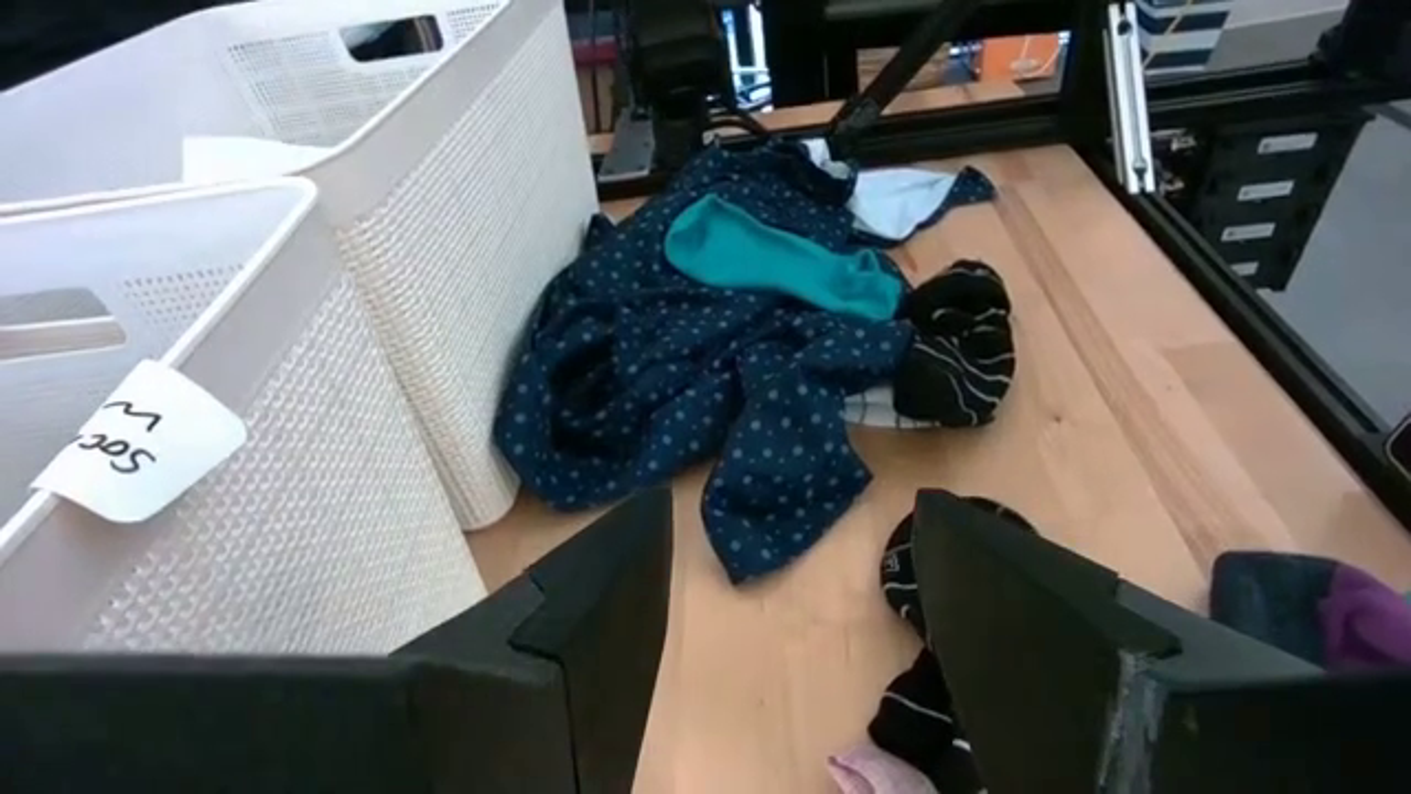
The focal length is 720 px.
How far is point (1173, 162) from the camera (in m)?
0.790
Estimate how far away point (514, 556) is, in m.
0.410
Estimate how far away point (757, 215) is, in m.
0.593
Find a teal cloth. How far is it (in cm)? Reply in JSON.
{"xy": [733, 252], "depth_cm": 56.9}
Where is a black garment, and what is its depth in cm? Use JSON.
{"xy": [913, 728], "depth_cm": 28.7}
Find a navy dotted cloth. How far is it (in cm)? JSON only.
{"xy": [677, 371], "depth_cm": 49.4}
